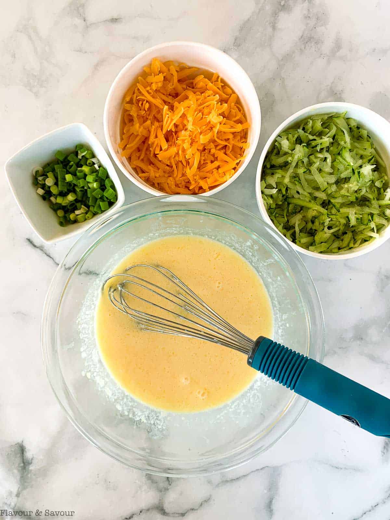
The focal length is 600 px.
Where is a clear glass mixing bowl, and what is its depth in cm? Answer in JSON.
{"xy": [137, 418], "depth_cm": 51.7}
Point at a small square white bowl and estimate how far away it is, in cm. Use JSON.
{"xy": [40, 159], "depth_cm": 52.2}
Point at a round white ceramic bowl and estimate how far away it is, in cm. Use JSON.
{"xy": [195, 60], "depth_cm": 51.6}
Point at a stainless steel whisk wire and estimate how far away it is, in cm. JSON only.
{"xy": [178, 300], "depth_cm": 51.0}
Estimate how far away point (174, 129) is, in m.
0.500
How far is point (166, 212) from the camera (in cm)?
49.5
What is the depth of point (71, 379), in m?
0.508
